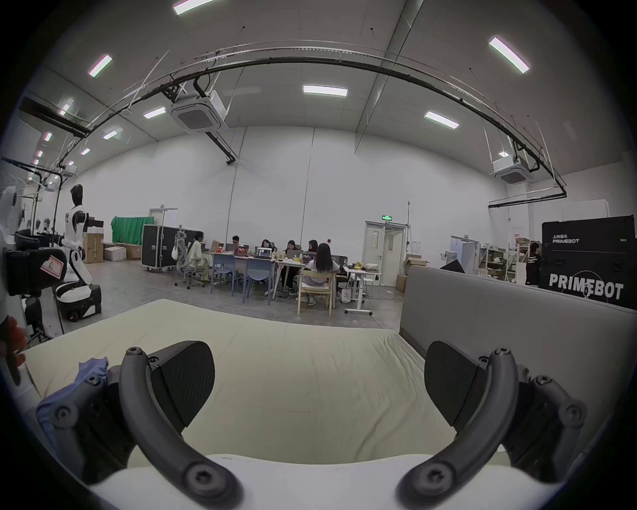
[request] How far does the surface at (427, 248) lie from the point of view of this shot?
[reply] 244.7 in
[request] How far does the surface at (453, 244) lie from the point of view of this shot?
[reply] 255.2 in
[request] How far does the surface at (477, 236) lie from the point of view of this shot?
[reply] 249.1 in
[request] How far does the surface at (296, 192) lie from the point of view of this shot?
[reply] 235.4 in
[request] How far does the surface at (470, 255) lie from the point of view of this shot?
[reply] 256.0 in
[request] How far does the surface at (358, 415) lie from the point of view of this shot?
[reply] 19.6 in
